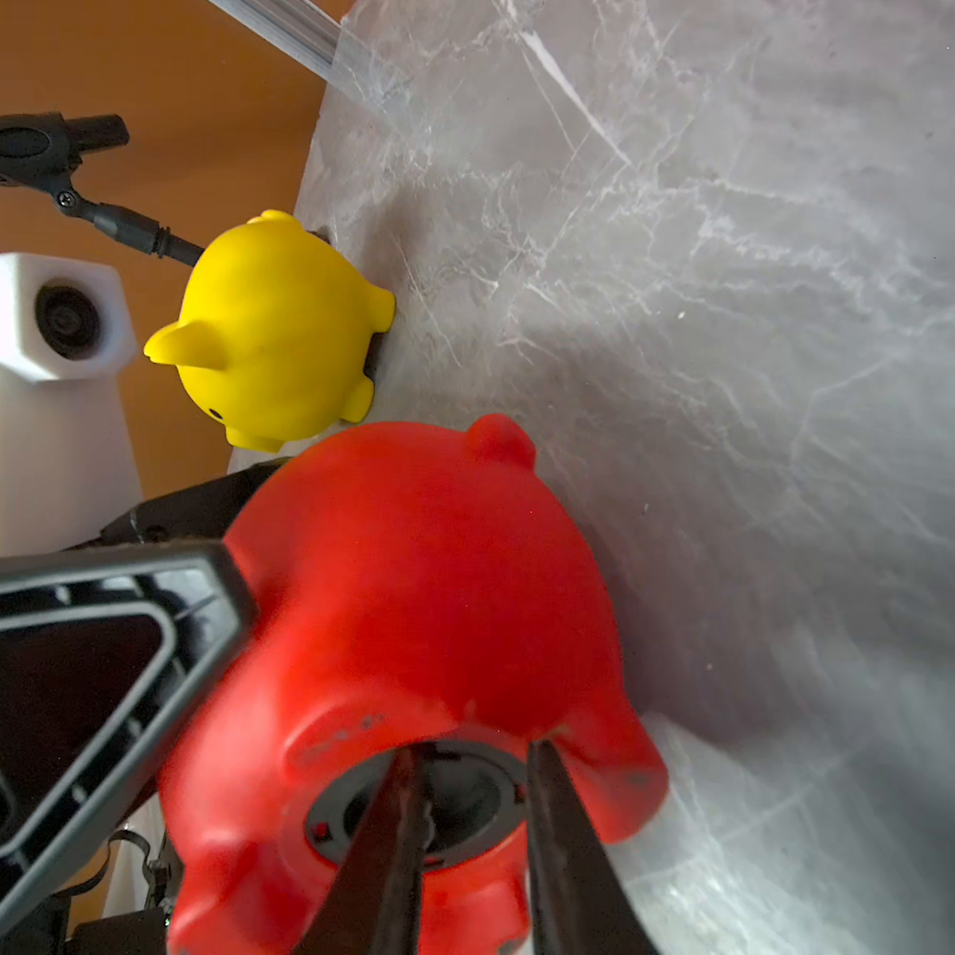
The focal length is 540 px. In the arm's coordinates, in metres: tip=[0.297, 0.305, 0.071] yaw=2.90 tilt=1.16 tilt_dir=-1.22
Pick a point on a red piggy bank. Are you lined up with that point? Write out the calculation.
Red piggy bank: at (436, 628)
Going straight down, the gripper lands at: (478, 772)
Gap right in the image: about 0.008 m (measured parallel to the ground, though from here the point appears left of the landing spot)
Gap up in the image: about 0.021 m
Image right, in the arm's axes = (cos(yaw), sin(yaw)) = (cos(2.90), sin(2.90)) = (-0.971, 0.239)
Image up, in the arm's axes = (-sin(yaw), cos(yaw)) = (-0.239, -0.971)
Move = gap right * image right + gap up * image up = 0.008 * (-0.971, 0.239) + 0.021 * (-0.239, -0.971) = (-0.013, -0.018) m
Goal = tip + move = (0.297, 0.305) + (-0.013, -0.018) = (0.284, 0.287) m
Length of the move = sqrt((-0.013)^2 + (-0.018)^2) = 0.022 m
Lined up (within 0.02 m)? 0.022 >= 0.02, so no
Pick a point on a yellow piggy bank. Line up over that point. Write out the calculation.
Yellow piggy bank: at (266, 343)
Going straight down, the gripper lands at: (478, 772)
Gap right in the image: about -0.155 m
Gap up in the image: about 0.164 m
Image right, in the arm's axes = (cos(yaw), sin(yaw)) = (cos(2.90), sin(2.90)) = (-0.971, 0.239)
Image up, in the arm's axes = (-sin(yaw), cos(yaw)) = (-0.239, -0.971)
Move = gap right * image right + gap up * image up = -0.155 * (-0.971, 0.239) + 0.164 * (-0.239, -0.971) = (0.111, -0.196) m
Goal = tip + move = (0.297, 0.305) + (0.111, -0.196) = (0.408, 0.109) m
Length of the move = sqrt(0.111^2 + (-0.196)^2) = 0.225 m
Lined up before the move (within 0.02 m)? 0.225 >= 0.02, so no
